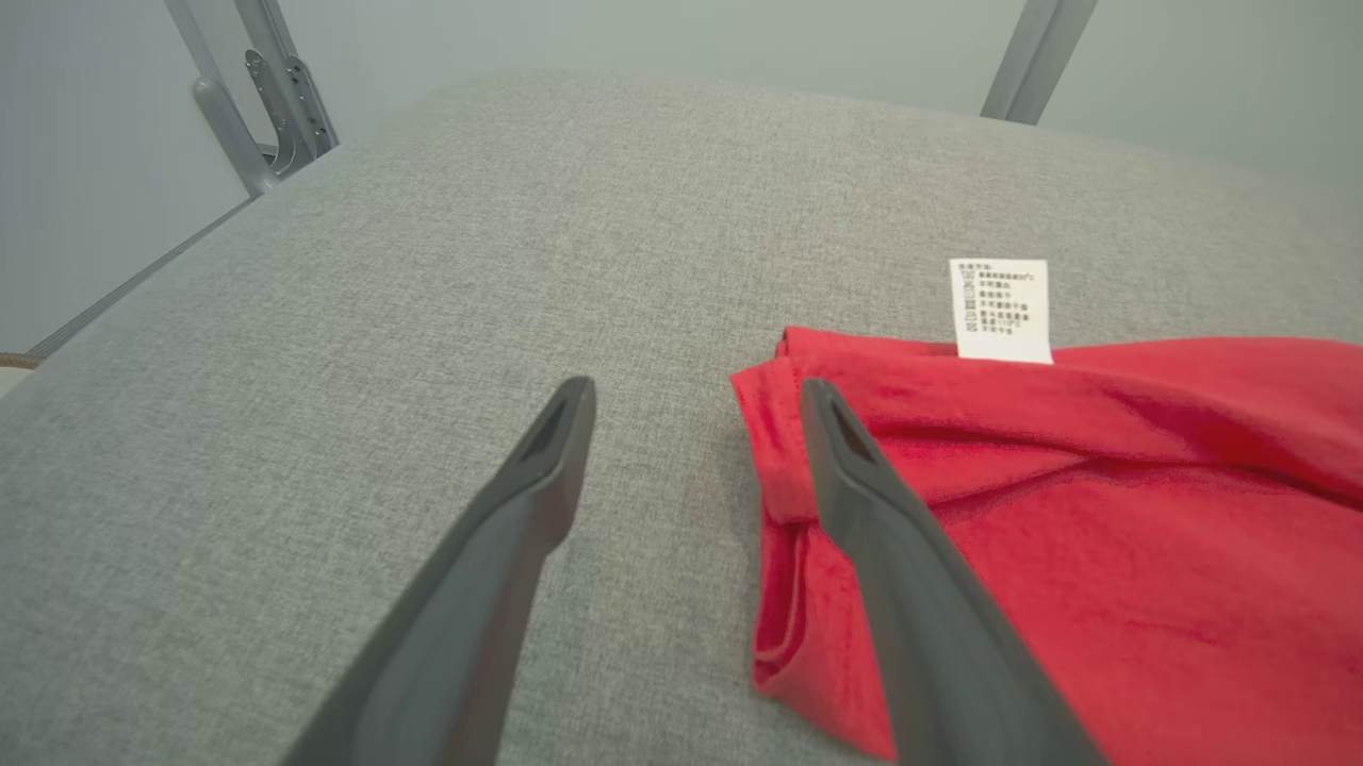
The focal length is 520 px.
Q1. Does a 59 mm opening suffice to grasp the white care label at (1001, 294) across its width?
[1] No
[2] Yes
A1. [2] Yes

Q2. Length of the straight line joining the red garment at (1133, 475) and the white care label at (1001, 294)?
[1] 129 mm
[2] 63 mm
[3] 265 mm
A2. [2] 63 mm

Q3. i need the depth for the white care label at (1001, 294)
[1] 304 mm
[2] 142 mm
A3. [2] 142 mm

